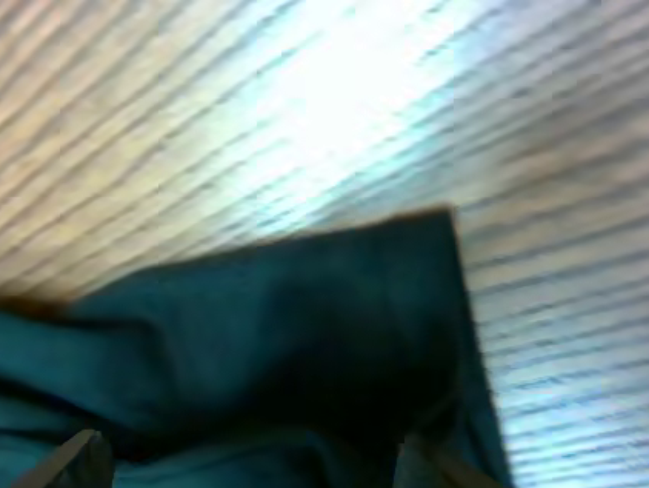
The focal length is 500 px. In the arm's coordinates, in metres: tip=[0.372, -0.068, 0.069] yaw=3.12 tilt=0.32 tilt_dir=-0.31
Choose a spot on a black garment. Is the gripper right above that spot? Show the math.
Black garment: pixel (254, 362)
Spot straight below the gripper: (325, 309)
Error right in the picture ≈ -0.024 m
Error up in the picture ≈ -0.025 m
Picture right, in the arm's axes = (cos(yaw), sin(yaw)) = (cos(3.12), sin(3.12)) = (-1.000, 0.022)
Picture up, in the arm's axes = (-sin(yaw), cos(yaw)) = (-0.022, -1.000)
Move = error right * picture right + error up * picture up = -0.024 * (-1.000, 0.022) + (-0.025) * (-0.022, -1.000) = (0.025, 0.024) m
Target = tip + move = (0.372, -0.068) + (0.025, 0.024) = (0.397, -0.044) m
Distance to move = sqrt(0.025^2 + 0.024^2) = 0.035 m
Lined up (within 0.02 m)? 0.035 >= 0.02, so no
